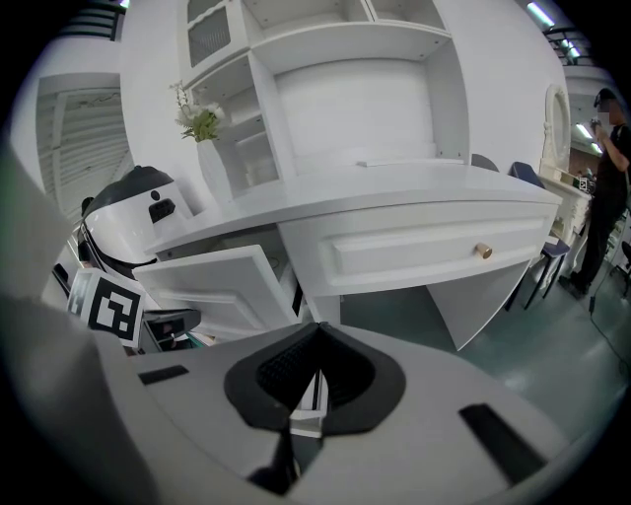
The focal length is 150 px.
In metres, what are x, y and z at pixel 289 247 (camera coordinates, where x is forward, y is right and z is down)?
(0.195, -0.041, -0.006)

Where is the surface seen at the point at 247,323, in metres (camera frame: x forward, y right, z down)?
(0.209, -0.114, 0.113)

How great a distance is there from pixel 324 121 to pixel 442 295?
3.496ft

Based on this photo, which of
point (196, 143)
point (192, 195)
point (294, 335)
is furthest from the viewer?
point (192, 195)

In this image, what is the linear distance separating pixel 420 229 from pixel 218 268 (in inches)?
9.78

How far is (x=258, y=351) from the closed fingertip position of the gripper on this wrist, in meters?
0.05

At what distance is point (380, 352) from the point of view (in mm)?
64

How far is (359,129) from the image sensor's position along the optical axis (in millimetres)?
550

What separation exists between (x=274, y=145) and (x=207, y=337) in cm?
71.9

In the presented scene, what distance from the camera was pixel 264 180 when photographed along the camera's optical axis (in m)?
0.70

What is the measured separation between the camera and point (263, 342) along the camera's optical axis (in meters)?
0.07

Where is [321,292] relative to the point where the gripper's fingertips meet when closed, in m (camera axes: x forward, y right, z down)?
(0.132, 0.010, 0.013)

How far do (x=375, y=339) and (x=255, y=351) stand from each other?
6.7 centimetres

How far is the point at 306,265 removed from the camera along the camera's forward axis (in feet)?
0.69

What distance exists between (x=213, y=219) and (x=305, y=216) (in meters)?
0.18

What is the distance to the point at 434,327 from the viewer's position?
64.0cm

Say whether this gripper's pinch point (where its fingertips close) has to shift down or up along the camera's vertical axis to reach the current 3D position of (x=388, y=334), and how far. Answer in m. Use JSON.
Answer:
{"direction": "down", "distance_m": 0.388}

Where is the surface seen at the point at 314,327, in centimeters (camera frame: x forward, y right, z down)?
(9.7, -0.4, 5.3)

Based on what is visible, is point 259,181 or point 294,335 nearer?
point 294,335

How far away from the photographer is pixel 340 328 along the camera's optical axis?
94 mm

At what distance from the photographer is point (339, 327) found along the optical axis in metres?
0.10

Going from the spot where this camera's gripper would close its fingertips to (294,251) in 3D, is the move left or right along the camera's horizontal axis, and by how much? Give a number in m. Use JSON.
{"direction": "left", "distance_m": 0.028}

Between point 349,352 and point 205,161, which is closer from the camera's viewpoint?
point 349,352

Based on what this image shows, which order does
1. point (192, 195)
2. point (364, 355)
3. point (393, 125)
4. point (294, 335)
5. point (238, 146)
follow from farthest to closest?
point (192, 195), point (238, 146), point (393, 125), point (294, 335), point (364, 355)

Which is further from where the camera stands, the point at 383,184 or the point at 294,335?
the point at 383,184

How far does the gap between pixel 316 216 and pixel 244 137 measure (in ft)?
2.31

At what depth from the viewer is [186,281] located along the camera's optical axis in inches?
6.91
